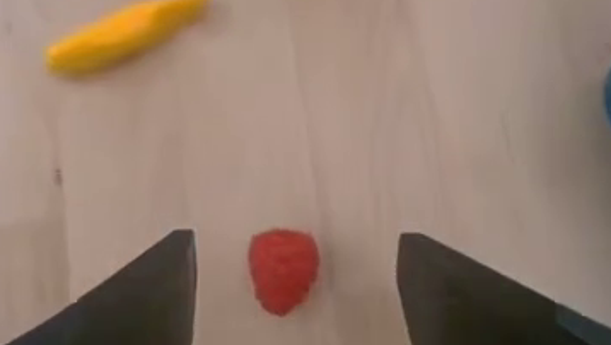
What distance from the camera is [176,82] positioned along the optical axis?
21.6cm

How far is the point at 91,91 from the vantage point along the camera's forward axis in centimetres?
21.8

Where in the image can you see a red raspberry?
(285, 272)

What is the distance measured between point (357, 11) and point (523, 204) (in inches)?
3.65

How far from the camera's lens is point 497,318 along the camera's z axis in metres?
0.074

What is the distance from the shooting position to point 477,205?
200mm

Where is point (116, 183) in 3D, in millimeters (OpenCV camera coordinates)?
(-73, 4, 210)

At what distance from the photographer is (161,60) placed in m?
0.219

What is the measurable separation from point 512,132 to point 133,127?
0.140 meters

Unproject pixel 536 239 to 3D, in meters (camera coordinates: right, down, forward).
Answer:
(0.077, 0.023, 0.196)

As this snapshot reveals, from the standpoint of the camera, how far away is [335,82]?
212 mm

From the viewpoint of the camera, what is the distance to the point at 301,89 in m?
0.212

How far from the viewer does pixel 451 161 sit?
0.203 m

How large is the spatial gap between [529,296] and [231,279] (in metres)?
0.135

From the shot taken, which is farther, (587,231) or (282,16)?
(282,16)
